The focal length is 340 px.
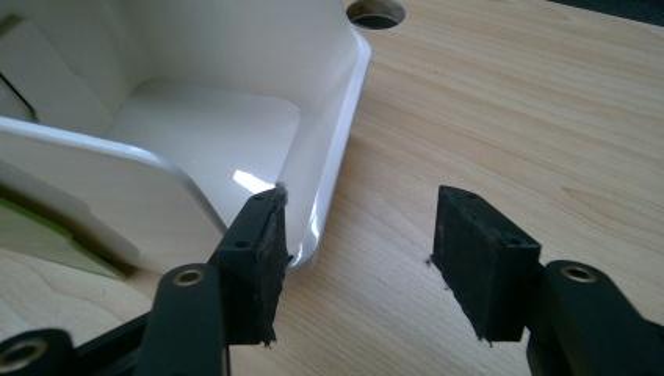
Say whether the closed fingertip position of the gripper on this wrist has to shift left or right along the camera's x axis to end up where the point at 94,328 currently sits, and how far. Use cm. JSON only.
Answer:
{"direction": "left", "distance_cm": 11.8}

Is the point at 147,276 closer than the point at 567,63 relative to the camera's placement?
Yes

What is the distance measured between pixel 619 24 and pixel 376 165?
0.252 metres

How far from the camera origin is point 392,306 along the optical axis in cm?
15.9

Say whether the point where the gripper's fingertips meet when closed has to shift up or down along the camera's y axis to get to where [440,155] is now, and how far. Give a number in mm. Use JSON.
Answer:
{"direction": "up", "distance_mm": 28}

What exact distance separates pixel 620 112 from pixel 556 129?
1.96 inches

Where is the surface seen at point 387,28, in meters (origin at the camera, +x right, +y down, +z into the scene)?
(0.049, -0.138, 0.291)

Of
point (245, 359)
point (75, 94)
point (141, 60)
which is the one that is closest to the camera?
point (245, 359)

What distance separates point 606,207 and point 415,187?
104 millimetres

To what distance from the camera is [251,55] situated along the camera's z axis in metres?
0.208

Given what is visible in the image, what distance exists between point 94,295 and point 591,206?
26.3cm

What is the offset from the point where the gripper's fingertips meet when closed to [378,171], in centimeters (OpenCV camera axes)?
(1.9, -1.8, 8.8)

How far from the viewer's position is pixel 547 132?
21.5cm

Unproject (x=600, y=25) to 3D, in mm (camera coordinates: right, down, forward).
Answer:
(221, -133, 276)

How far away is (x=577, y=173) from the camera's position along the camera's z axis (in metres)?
0.198

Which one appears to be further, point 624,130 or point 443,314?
point 624,130

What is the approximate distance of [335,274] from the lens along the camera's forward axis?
16.7 cm

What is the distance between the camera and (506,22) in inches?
11.03

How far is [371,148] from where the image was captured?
8.28 inches

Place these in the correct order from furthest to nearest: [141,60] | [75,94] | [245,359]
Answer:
[141,60] → [75,94] → [245,359]

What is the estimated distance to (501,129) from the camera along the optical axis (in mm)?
217

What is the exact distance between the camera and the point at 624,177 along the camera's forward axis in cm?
19.6

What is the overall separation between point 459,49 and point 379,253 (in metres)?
0.182

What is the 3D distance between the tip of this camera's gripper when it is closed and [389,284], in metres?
0.067

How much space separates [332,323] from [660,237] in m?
0.175

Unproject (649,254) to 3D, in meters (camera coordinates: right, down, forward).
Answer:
(0.161, 0.033, 0.171)

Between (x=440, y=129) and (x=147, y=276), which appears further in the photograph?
(x=440, y=129)
